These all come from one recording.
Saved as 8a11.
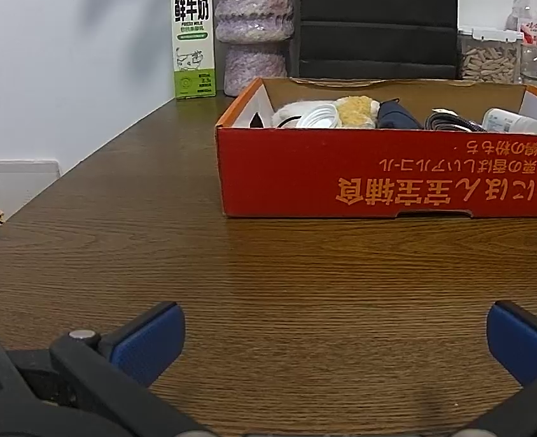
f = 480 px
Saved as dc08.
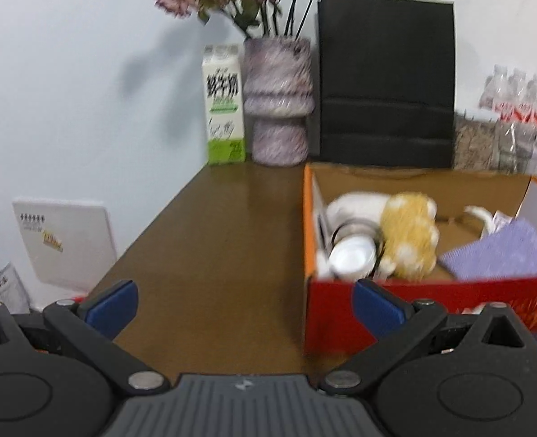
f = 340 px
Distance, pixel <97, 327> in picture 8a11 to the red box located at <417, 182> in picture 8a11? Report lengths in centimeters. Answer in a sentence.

It comes to 23.8 centimetres.

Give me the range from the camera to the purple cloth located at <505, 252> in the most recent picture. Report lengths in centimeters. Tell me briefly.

Maybe 29.7 centimetres.

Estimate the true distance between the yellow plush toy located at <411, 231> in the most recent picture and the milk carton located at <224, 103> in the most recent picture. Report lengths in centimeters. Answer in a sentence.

I get 45.1 centimetres.

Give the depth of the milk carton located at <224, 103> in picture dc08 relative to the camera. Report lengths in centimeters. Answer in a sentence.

It's about 61.2 centimetres away.

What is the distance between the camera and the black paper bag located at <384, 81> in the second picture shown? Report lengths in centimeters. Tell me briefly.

Depth: 54.4 centimetres.

